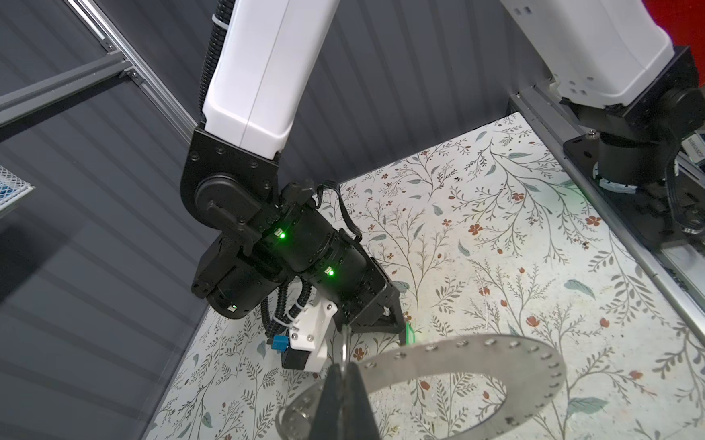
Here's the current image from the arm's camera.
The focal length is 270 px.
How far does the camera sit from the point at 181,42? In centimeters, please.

58 cm

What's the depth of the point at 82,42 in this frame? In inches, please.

21 in

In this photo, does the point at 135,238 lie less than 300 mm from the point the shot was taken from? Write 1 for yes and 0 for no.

0

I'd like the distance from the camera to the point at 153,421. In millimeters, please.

449 mm

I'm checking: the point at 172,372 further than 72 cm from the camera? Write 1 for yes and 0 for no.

0

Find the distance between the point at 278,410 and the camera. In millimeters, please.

356 mm

